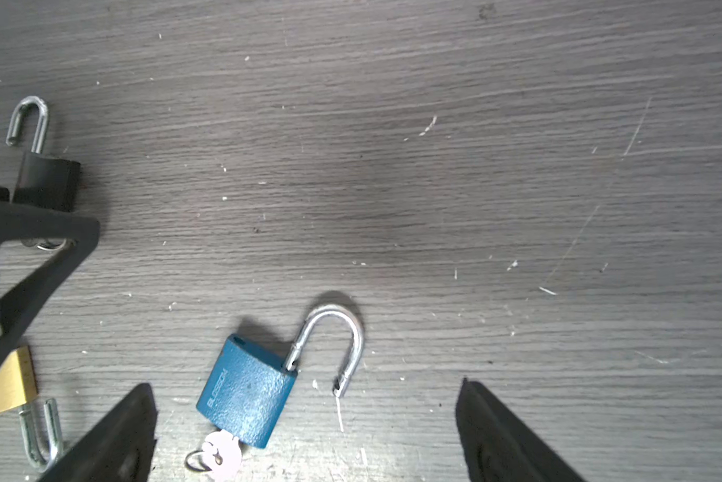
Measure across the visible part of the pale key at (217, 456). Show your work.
Physical size ≈ 2.1 cm
Edge pixels: (202, 443), (236, 473)
Size in the image = √((236 − 202)² + (473 − 443)²) = 45 px
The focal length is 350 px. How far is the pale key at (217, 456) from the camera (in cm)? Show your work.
Distance = focal length × physical size / size in the image = 350 × 2.1 / 45 = 16.3 cm
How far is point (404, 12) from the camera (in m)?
0.184
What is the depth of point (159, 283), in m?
0.188
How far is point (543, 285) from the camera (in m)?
0.163
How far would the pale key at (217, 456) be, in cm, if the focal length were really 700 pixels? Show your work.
Distance = focal length × physical size / size in the image = 700 × 2.1 / 45 = 32.7 cm
